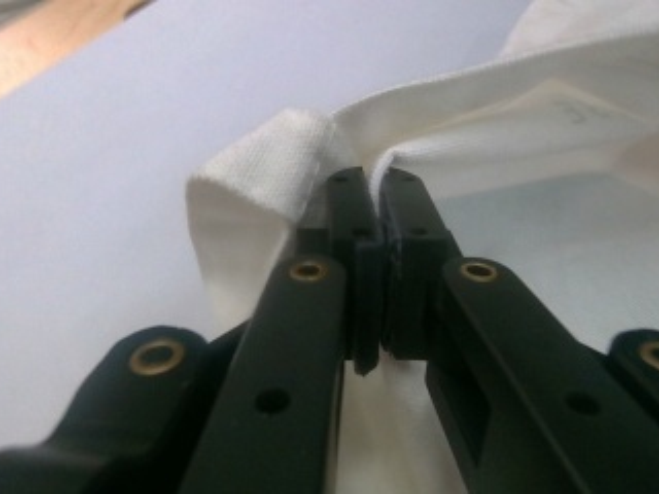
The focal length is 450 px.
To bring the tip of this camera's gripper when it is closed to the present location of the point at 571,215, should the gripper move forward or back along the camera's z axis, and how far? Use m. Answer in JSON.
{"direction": "forward", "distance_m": 0.073}

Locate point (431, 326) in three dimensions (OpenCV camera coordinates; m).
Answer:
(0.019, 0.015, 0.085)

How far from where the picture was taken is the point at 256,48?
28.3 centimetres

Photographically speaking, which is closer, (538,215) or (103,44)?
(538,215)

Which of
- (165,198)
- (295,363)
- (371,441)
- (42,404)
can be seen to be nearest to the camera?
(295,363)

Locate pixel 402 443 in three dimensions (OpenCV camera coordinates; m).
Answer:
(0.025, 0.067, 0.151)

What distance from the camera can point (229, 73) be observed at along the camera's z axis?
27.2 cm

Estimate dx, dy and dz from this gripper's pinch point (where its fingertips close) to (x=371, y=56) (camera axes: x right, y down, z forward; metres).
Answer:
(0.019, -0.113, 0.167)

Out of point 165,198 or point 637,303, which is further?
point 165,198

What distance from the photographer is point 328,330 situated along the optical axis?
6.6cm

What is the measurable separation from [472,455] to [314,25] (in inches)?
11.24

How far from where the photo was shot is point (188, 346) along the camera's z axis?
0.220 feet

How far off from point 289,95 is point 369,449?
0.195m

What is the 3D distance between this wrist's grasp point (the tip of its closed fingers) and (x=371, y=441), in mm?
87

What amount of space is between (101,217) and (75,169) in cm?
3.8

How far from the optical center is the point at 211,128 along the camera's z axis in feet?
0.822

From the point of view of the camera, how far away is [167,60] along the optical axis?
280 mm

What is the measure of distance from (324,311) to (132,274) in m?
0.164

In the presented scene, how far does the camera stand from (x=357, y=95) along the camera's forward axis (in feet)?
0.846

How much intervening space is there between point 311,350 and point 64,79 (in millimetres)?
292

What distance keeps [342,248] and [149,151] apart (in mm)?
195

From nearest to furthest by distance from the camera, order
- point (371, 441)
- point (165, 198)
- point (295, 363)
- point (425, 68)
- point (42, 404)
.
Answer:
1. point (295, 363)
2. point (371, 441)
3. point (42, 404)
4. point (165, 198)
5. point (425, 68)

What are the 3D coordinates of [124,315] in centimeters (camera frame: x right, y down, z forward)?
(-9.0, 3.0, 19.7)

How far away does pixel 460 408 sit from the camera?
0.248ft

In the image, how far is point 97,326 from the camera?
195 millimetres

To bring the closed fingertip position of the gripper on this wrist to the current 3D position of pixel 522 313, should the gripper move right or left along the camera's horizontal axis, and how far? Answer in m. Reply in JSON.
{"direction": "right", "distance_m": 0.023}

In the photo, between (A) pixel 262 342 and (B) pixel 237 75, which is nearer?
(A) pixel 262 342
